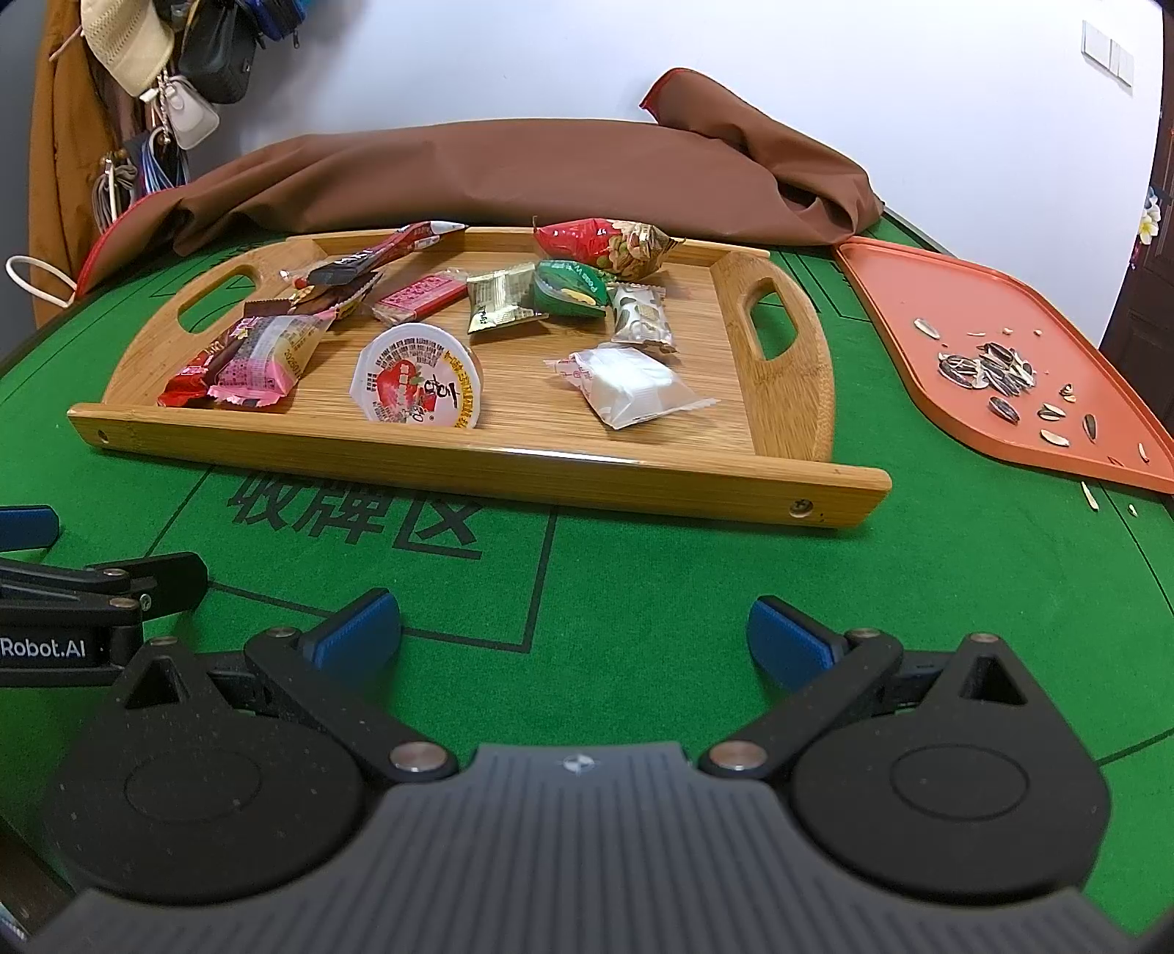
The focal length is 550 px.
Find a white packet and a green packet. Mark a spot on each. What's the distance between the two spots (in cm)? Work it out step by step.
White packet: at (625, 385), depth ≈ 20.6 cm
Green packet: at (572, 289), depth ≈ 27.3 cm
Offset in the image plane ≈ 6.4 cm
Depth offset = 27.3 − 20.6 = 6.7 cm
Straight-line distance = √(offset in the image plane² + depth offset²) = √(6.4² + 6.7²) = 9.3 cm
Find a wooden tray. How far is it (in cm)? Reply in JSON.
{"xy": [743, 459], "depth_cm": 17.4}
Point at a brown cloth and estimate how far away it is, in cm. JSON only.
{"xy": [719, 170], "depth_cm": 48.4}
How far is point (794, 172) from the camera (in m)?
0.512
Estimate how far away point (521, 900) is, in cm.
3.6
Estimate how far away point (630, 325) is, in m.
0.254
